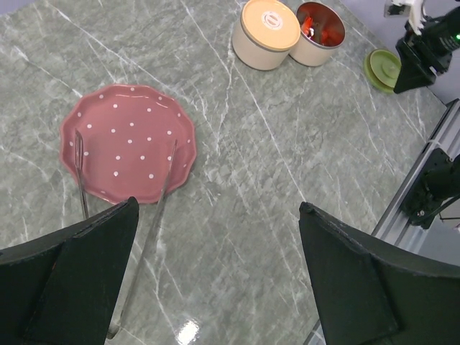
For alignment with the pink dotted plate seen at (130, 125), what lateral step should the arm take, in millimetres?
153 mm left
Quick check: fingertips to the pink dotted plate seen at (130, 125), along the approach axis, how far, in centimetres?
25.7 cm
